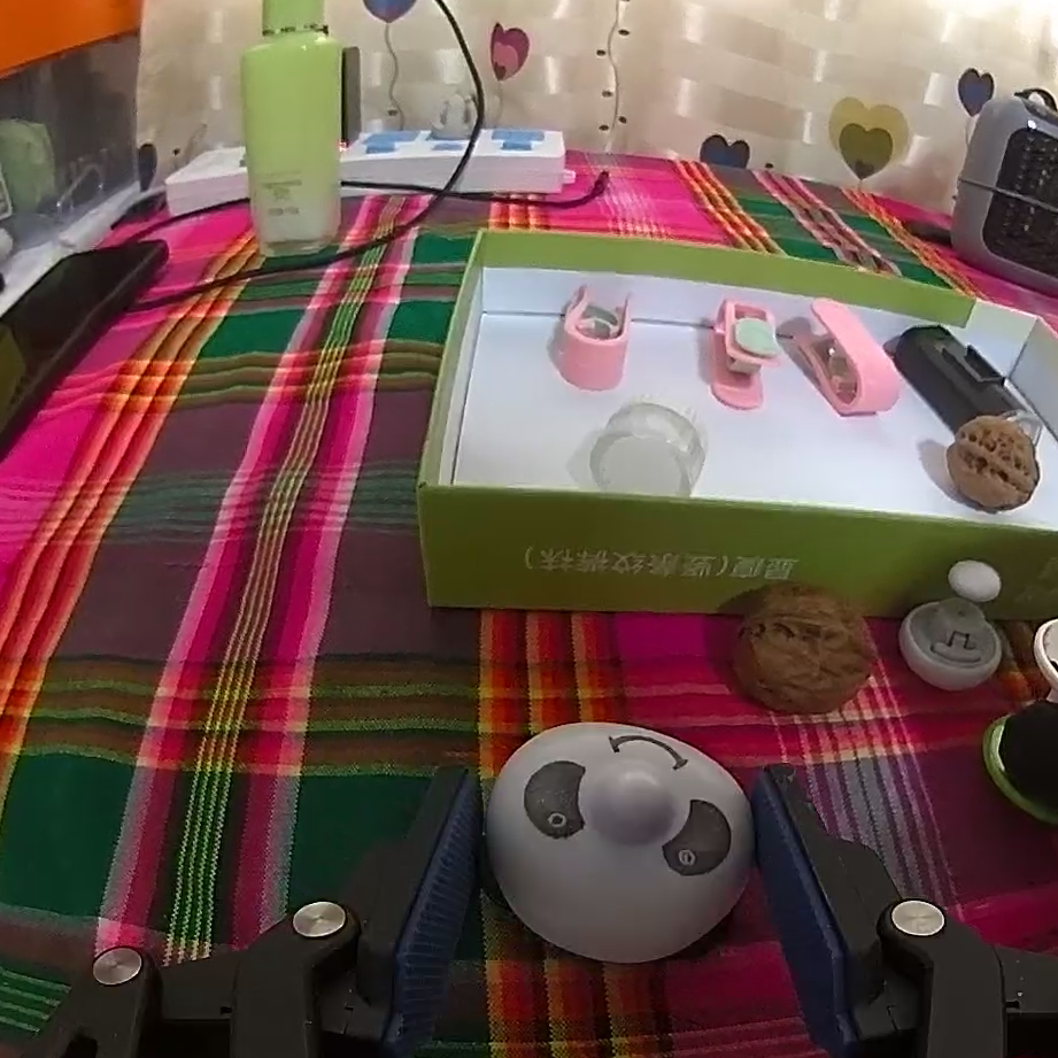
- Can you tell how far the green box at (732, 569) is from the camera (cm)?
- The depth is 15.2 centimetres.
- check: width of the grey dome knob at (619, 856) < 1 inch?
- no
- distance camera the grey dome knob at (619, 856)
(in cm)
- Its depth is about 10.4 centimetres.
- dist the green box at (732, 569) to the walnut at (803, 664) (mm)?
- I get 27 millimetres.
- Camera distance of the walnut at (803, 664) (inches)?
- Depth: 5.4 inches.
